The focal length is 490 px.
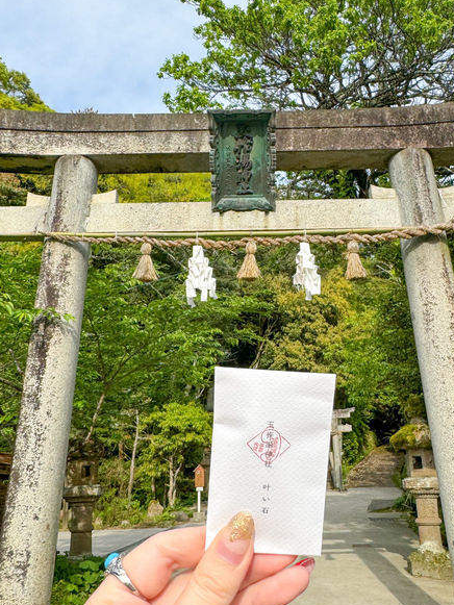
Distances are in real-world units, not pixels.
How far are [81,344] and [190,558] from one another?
20.8 ft

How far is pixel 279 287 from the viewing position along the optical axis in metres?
21.6

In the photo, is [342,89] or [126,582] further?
[342,89]

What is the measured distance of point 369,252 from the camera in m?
15.0

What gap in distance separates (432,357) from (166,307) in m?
4.65

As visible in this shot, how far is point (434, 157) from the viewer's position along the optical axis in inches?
191

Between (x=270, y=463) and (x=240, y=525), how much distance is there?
0.47 feet

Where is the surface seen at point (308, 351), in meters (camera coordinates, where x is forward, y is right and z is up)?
(21.24, 3.60, -2.14)

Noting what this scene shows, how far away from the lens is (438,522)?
7.08 metres

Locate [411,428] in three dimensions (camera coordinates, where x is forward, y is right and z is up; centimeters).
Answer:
(909, 351, -239)

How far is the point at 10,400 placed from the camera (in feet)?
22.6

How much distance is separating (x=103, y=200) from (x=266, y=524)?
14.3 ft

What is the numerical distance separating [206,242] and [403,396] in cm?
785

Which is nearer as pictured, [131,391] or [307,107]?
[131,391]

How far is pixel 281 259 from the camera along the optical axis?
70.8 ft

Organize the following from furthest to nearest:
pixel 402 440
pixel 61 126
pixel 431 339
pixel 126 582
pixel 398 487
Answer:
1. pixel 398 487
2. pixel 402 440
3. pixel 61 126
4. pixel 431 339
5. pixel 126 582

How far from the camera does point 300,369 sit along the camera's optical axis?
20101 millimetres

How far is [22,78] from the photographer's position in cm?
2557

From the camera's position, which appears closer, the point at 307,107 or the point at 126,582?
the point at 126,582

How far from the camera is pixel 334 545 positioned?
880 cm

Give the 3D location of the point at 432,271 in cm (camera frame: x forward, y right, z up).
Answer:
(440, 189, 29)

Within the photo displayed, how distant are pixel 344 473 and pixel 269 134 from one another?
67.8 ft

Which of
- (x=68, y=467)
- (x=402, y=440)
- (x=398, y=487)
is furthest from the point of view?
(x=398, y=487)
